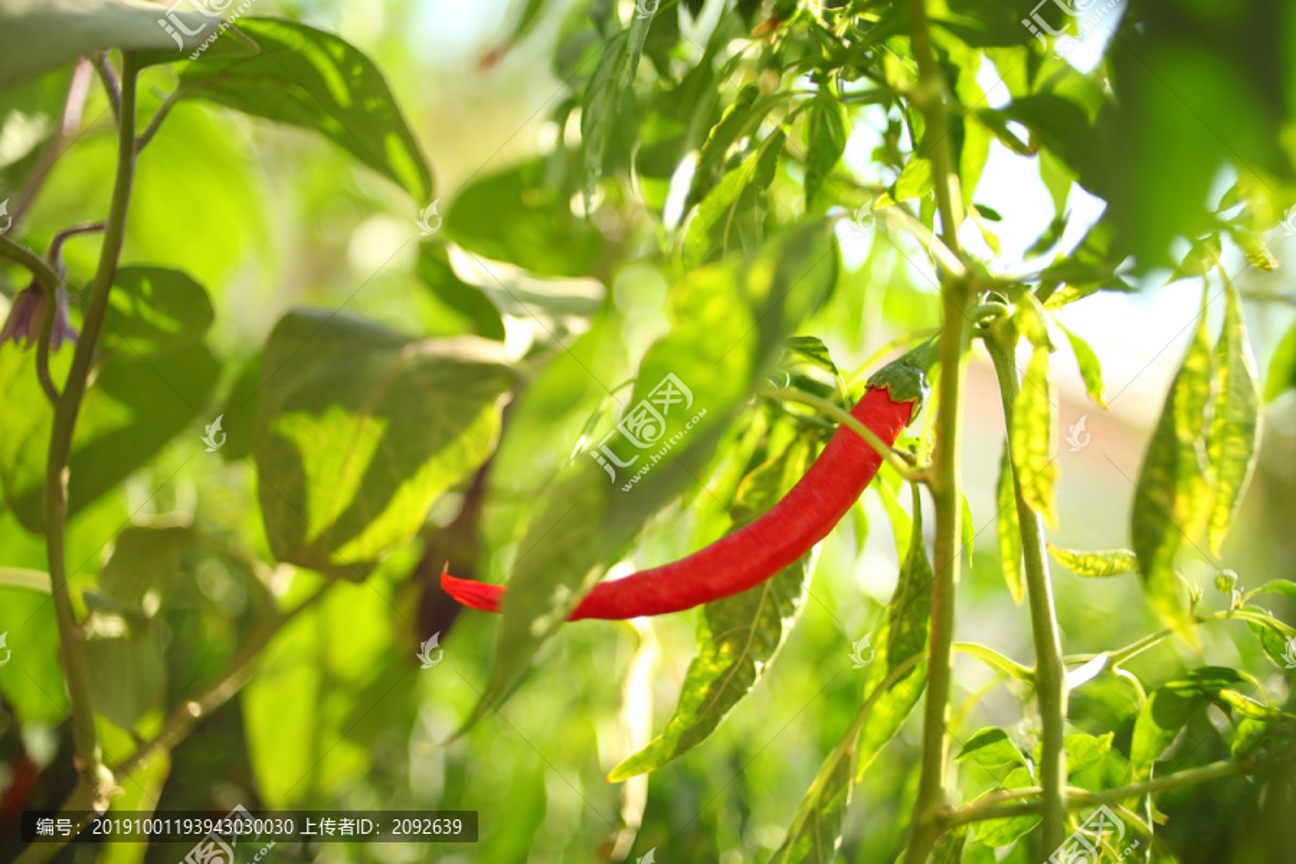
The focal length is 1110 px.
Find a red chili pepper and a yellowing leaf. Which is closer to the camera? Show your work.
Red chili pepper: pixel (761, 533), depth ≈ 25.8 cm
Yellowing leaf: pixel (1174, 486), depth ≈ 22.5 cm
Compare the depths: 22.5 < 25.8
Closer to the camera: yellowing leaf
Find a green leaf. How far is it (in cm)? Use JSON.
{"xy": [719, 385], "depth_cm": 20.8}
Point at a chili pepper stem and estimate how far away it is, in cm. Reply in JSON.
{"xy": [1038, 617], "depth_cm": 25.7}
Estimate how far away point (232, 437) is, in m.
0.449
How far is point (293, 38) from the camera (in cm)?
31.9
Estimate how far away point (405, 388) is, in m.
0.362
